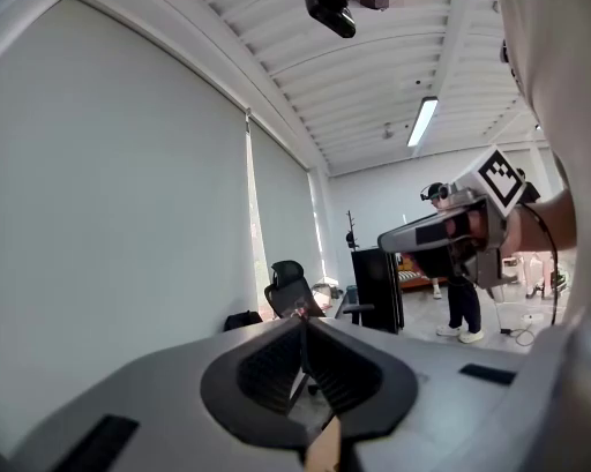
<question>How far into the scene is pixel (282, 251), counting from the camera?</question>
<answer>1.90 m</answer>
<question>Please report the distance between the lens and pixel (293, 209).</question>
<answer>2.40 m</answer>
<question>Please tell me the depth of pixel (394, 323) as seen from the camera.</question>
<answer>1.64 m</answer>
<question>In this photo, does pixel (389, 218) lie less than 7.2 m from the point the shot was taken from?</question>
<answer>Yes</answer>
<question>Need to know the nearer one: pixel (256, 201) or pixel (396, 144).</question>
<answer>Pixel (256, 201)</answer>
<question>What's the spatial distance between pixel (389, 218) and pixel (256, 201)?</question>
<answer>3.14 m</answer>
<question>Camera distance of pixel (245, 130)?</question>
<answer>1.59 m</answer>
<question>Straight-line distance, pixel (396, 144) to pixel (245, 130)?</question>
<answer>3.26 m</answer>
